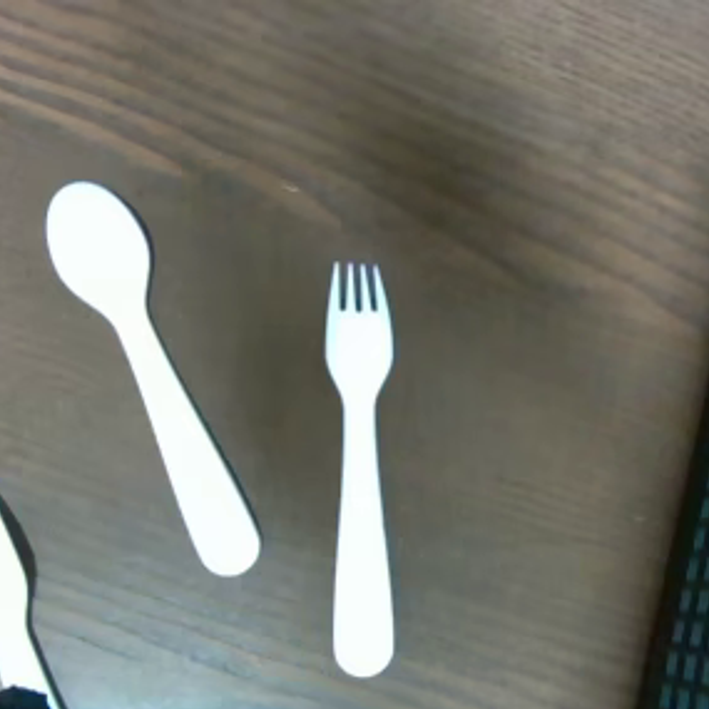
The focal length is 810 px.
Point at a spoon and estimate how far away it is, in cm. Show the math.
Pixel: (98, 237)
Opposite edges: (67, 185), (255, 561)
Size in pixels = sqrt((255 - 67)**2 + (561 - 185)**2) = 420 px
Real size ~ 16.0 cm
Depth = focal length * real size / size in pixels = 810 * 16.0 / 420 = 30.9 cm
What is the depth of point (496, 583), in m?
0.317
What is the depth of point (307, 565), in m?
0.304
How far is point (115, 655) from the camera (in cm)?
28.7
